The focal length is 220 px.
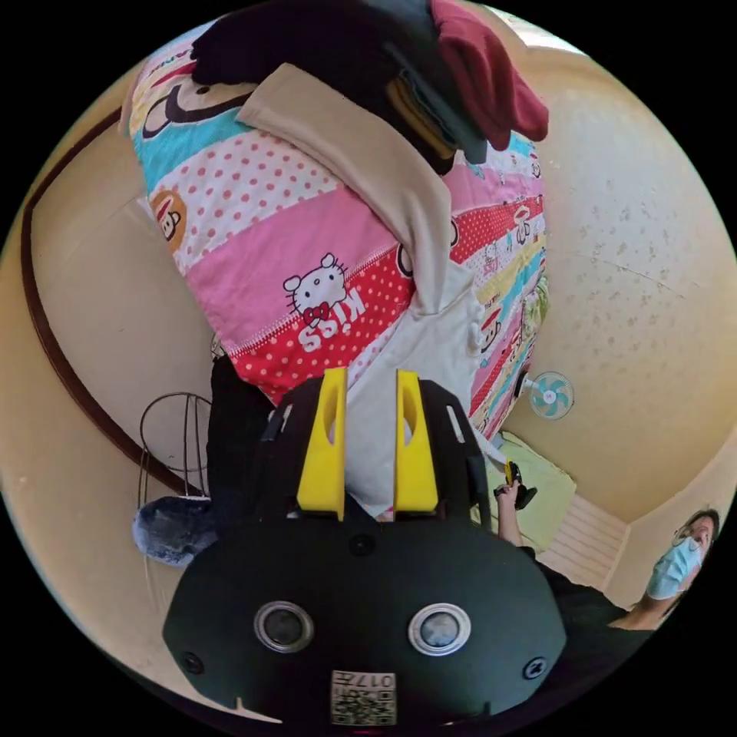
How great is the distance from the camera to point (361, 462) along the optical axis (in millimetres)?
459

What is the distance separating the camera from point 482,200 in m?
0.432

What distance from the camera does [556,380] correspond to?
1.264m

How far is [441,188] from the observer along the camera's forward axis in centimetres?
33.5

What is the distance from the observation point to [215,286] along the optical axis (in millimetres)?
198

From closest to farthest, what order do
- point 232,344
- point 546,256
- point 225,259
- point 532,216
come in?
point 225,259
point 232,344
point 532,216
point 546,256

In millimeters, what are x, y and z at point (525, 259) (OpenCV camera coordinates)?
(743, -555, 792)

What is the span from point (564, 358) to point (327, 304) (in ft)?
6.193

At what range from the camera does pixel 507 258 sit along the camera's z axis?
62.8 cm

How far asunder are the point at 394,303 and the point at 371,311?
5.7 centimetres

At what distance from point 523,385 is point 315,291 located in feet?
5.888

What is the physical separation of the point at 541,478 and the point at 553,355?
1.413m

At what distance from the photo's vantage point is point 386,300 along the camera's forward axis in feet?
1.146

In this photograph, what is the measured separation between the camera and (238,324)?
23.0cm

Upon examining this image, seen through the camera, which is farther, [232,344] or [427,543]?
[232,344]

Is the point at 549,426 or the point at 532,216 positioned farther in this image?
the point at 549,426

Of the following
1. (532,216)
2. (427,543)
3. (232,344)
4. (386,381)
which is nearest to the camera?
(427,543)

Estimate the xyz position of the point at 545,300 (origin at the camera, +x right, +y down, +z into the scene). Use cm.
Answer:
(110.7, -47.5, 105.6)

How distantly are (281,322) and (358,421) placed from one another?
0.231m

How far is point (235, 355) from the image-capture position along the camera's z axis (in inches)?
10.11

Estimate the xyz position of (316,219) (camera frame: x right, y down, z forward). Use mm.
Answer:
(-68, -198, 228)

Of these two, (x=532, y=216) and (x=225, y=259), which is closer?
(x=225, y=259)

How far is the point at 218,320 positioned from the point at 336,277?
0.536 feet
